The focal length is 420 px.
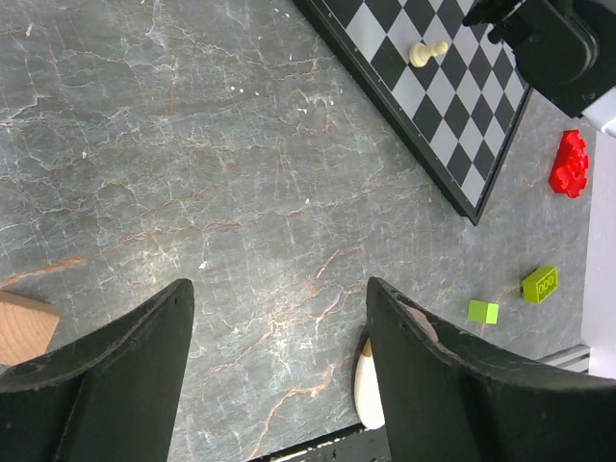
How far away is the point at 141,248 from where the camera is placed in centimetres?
26.7

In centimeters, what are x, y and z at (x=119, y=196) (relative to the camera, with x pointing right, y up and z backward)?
(-12.0, 2.2, -25.7)

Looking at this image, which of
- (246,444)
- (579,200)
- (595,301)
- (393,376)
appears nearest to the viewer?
(393,376)

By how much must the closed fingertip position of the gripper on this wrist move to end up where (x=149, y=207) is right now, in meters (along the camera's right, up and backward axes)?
(-0.094, 0.035, -0.121)

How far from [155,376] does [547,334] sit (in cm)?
71.7

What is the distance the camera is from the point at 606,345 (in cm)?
76.0

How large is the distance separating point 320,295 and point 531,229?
399 mm

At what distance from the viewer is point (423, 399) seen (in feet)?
0.286

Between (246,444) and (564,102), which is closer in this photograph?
(564,102)

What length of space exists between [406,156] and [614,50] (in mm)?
201

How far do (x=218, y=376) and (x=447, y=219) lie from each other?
1.009ft

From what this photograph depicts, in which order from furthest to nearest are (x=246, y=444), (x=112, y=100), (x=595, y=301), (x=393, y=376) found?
1. (x=595, y=301)
2. (x=246, y=444)
3. (x=112, y=100)
4. (x=393, y=376)

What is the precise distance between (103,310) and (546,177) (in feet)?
2.052

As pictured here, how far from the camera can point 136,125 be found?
260 mm

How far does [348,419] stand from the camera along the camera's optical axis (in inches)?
15.73

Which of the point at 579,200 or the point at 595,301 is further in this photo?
the point at 595,301

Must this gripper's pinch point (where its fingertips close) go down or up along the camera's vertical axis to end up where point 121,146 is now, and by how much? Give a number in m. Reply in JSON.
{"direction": "up", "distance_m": 0.072}

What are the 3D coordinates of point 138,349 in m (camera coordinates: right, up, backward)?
(-0.037, -0.026, -0.087)

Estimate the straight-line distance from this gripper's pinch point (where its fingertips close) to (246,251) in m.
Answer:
0.173

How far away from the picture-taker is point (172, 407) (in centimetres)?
11.5

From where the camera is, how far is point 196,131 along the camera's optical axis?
286mm

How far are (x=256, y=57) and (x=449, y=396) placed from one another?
0.967ft

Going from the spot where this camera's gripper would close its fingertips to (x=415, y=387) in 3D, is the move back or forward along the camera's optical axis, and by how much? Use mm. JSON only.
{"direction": "back", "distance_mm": 56}

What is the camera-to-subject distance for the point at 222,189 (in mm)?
302

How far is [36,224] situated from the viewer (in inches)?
9.00

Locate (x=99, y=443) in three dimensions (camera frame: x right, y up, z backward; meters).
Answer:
(-0.036, -0.036, -0.069)

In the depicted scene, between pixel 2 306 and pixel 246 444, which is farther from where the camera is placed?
pixel 246 444
